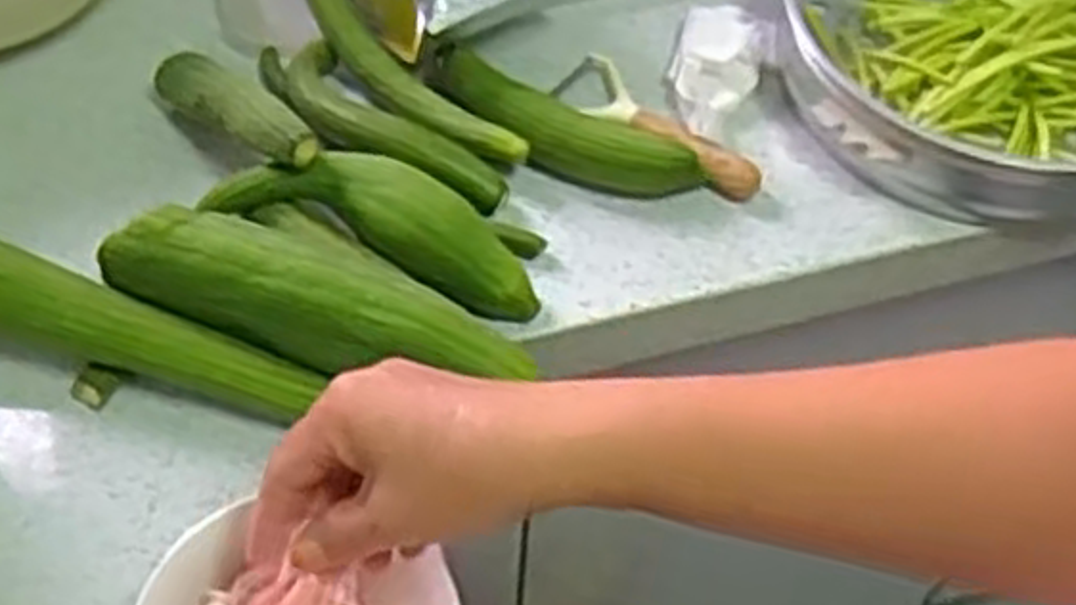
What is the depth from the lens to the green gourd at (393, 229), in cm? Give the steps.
Opposite edges: (218, 184), (541, 305)
Actual size parallel to the image plane ≈ 17.9 cm
Size in the image = √((541 - 218)² + (305 - 184)²) = 345 px
Focal length ≈ 1330 px
Distance = focal length · actual size / size in the image = 1330 · 17.9 / 345 = 69.0 cm
